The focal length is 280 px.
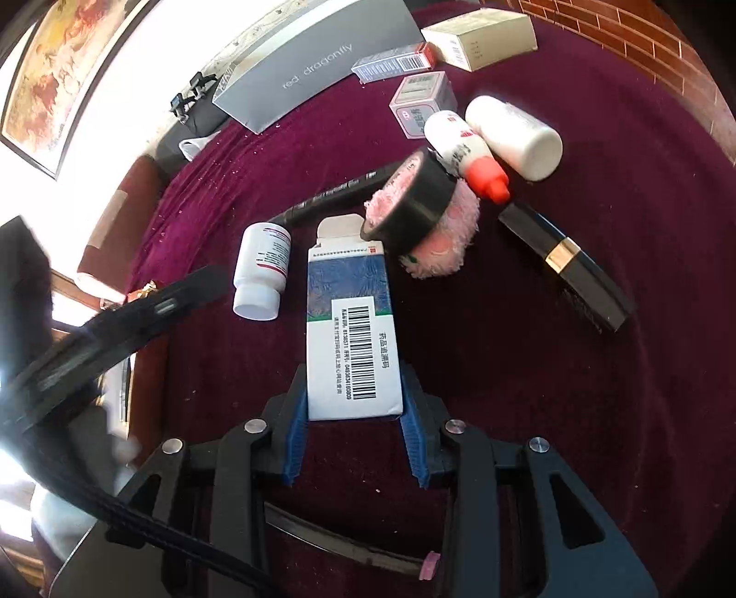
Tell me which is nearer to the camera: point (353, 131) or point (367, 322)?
point (367, 322)

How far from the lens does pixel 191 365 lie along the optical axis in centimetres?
23.0

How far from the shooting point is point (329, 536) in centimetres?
9.9

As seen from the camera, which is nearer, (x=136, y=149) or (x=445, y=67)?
(x=445, y=67)

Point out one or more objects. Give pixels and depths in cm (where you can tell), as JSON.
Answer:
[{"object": "smooth white pill bottle", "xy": [263, 272], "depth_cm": 17.3}, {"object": "fluffy pink puff", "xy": [444, 235], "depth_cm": 11.8}, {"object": "long grey box", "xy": [318, 69], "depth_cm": 27.7}, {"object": "black tape roll", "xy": [416, 203], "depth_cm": 11.2}, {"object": "blue-and-white carton", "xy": [350, 341], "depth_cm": 10.5}, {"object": "dark red velvet worktop", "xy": [598, 391]}]

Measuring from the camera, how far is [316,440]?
138mm

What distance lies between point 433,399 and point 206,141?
142.0 centimetres

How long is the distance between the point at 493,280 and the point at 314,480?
13.6 centimetres

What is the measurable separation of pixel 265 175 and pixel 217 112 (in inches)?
50.88

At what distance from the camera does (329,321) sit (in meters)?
0.109

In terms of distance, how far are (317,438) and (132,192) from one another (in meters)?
1.812

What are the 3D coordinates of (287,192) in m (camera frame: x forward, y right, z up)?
(0.245, -0.062, 0.102)

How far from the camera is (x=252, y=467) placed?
0.060m

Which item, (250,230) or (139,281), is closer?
(250,230)

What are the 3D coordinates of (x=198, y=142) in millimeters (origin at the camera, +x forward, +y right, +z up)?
(1015, -717, 738)

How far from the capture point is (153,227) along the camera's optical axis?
0.530 metres

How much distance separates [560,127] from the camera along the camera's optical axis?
122 millimetres

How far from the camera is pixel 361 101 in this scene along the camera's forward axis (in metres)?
0.250
